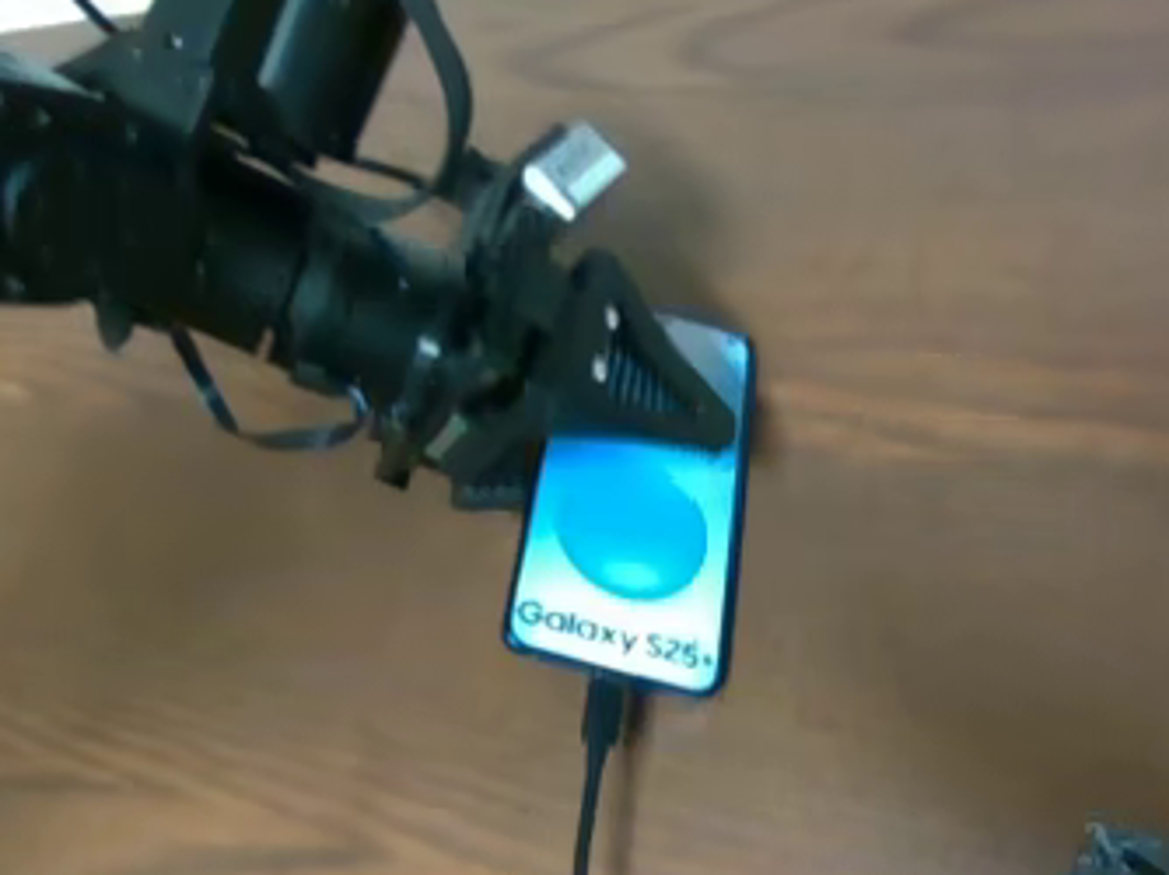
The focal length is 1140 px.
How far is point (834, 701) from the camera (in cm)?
36.4
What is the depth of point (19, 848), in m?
0.440
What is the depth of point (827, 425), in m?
0.421
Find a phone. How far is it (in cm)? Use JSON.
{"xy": [628, 561], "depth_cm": 39.4}
